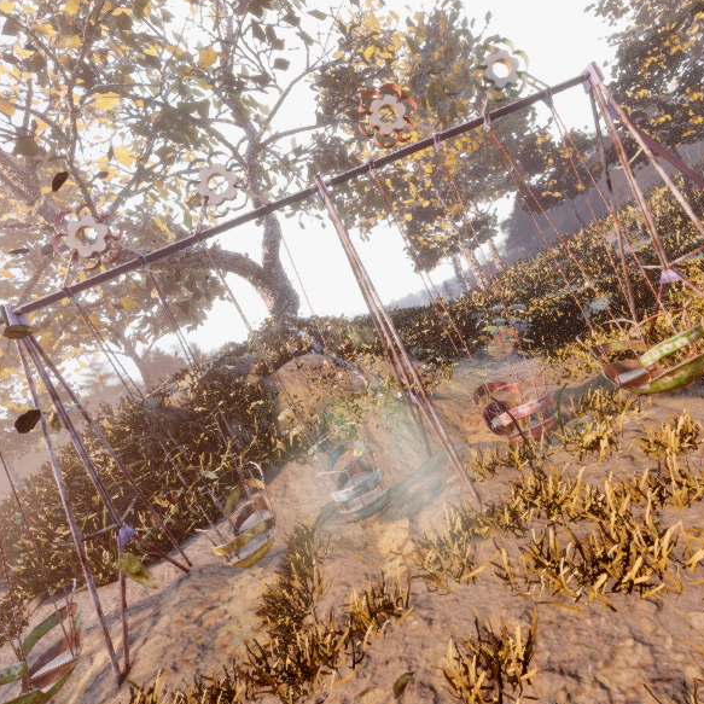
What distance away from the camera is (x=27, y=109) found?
1317 cm

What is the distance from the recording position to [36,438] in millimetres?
41114

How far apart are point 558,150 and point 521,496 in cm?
4669

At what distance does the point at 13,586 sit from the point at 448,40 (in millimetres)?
50084

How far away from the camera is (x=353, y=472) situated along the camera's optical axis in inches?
352

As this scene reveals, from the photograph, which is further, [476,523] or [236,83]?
[236,83]

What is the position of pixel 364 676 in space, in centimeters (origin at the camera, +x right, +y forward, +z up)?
(13, 397, -336)

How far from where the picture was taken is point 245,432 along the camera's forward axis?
13952 millimetres

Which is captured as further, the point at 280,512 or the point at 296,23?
the point at 296,23

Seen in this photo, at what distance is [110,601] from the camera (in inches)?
357

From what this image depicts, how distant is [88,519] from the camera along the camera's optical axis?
12.6 meters

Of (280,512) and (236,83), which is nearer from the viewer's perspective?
(280,512)

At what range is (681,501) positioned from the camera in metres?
4.12

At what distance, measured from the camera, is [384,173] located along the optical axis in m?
39.7

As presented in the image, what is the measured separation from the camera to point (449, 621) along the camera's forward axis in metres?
4.14

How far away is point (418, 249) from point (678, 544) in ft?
148

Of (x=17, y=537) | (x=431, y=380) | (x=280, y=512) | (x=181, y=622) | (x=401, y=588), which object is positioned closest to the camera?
(x=401, y=588)

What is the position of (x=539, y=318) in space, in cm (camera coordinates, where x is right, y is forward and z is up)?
(878, 1784, 158)

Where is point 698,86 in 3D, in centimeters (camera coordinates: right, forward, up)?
(2298, 2504, 1759)

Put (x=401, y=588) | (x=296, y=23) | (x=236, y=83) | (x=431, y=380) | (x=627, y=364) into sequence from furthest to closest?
(x=236, y=83) → (x=296, y=23) → (x=431, y=380) → (x=627, y=364) → (x=401, y=588)

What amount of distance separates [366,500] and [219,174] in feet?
23.1

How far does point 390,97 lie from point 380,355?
30.2ft

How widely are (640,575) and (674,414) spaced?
11.8 ft
